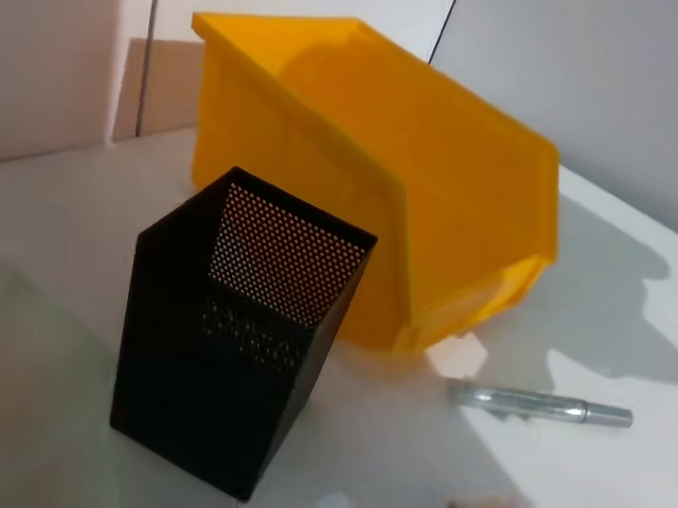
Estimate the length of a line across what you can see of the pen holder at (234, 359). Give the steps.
Real size: about 12.6 cm
Opposite edges: (156, 452), (285, 192)
Size in pixels = sqrt((285 - 156)^2 + (452 - 192)^2) = 290 px
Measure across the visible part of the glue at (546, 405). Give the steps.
Real size: about 10.9 cm
Opposite edges: (449, 391), (633, 419)
Size in pixels = sqrt((633 - 449)^2 + (419 - 391)^2) = 186 px
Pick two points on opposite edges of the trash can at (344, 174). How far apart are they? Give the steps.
Real size: about 23.8 cm
Opposite edges: (200, 82), (527, 292)
Size in pixels = sqrt((527 - 200)^2 + (292 - 82)^2) = 389 px
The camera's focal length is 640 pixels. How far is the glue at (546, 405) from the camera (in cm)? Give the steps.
Distance = focal length * real size / size in pixels = 640 * 10.9 / 186 = 37.5 cm
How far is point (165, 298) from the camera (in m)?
0.234
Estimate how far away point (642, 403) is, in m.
0.404
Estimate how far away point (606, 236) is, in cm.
57.1
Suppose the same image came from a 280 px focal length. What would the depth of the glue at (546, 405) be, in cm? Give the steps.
Distance = focal length * real size / size in pixels = 280 * 10.9 / 186 = 16.4 cm
